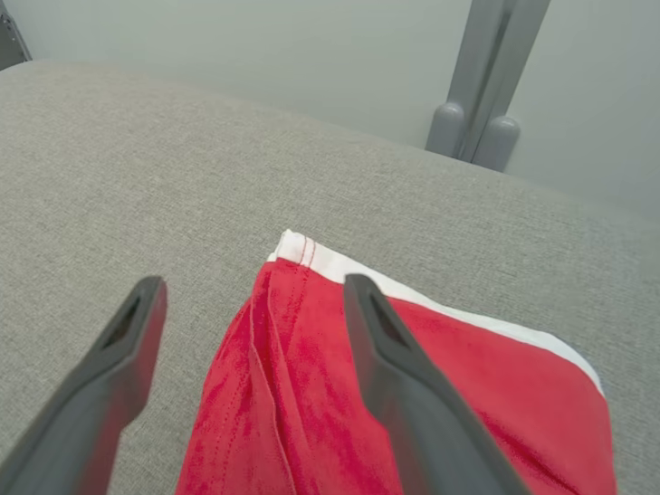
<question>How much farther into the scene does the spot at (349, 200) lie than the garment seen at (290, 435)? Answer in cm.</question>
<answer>17.5 cm</answer>
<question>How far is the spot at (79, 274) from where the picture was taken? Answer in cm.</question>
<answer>26.4 cm</answer>
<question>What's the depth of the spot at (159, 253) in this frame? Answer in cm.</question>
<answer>27.8 cm</answer>
